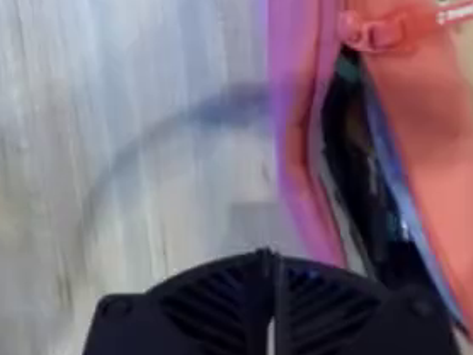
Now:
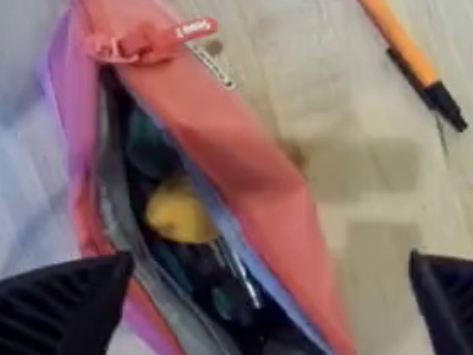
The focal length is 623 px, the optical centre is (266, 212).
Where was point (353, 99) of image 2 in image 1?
out of view
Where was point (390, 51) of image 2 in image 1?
out of view
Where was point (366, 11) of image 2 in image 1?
out of view
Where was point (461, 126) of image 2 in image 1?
out of view
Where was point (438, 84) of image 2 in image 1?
out of view
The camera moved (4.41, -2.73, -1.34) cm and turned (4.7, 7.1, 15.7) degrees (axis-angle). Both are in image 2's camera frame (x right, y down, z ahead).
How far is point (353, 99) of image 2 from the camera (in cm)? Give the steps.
In image 1: out of view, so can't triangulate
Estimated depth ≈ 35.9 cm
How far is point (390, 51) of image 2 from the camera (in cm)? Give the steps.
In image 1: out of view, so can't triangulate
Estimated depth ≈ 35.5 cm
